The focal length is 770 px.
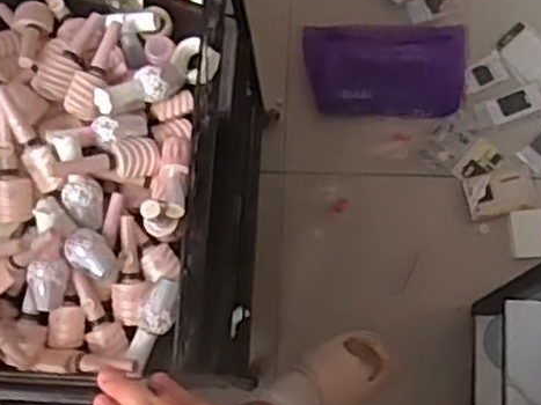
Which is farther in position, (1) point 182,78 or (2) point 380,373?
(2) point 380,373

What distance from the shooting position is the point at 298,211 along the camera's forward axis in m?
1.38

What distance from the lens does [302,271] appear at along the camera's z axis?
138.0cm

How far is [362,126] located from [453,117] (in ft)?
0.57

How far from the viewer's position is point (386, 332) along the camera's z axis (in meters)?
1.39

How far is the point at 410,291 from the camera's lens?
54.27 inches

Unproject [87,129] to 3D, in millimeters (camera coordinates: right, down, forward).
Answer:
(-165, -68, 724)

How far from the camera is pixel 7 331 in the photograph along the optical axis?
71.3 cm

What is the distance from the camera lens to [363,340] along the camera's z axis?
1.28 meters

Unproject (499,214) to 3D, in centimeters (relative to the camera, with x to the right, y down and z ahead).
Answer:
(41.7, 2.2, 135.7)

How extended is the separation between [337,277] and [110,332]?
717 mm

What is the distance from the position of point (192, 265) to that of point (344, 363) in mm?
576

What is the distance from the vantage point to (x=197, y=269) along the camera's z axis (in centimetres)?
75.2

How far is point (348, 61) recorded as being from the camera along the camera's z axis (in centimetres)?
136.0

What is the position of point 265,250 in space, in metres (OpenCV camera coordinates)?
(-0.004, 0.086, 1.383)

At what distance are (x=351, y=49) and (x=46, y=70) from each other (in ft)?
2.38

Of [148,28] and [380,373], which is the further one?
[380,373]

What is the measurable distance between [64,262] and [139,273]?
6.7 centimetres

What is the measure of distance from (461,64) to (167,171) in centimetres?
84.1

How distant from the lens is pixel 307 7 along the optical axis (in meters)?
1.52
